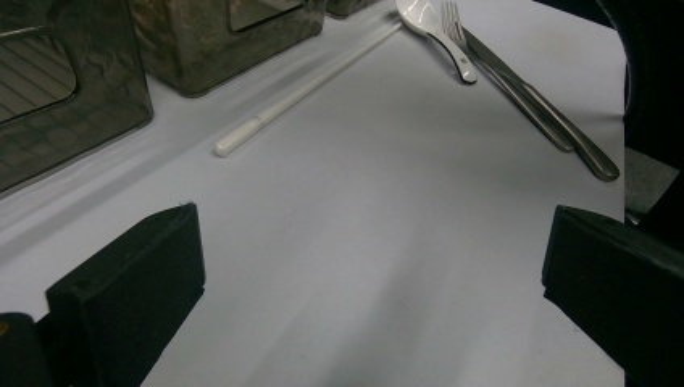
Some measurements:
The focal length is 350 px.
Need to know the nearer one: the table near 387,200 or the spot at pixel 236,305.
the spot at pixel 236,305
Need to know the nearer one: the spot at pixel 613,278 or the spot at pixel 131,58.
the spot at pixel 613,278
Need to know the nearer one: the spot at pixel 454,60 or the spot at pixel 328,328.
the spot at pixel 328,328
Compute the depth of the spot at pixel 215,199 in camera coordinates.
17.1 centimeters
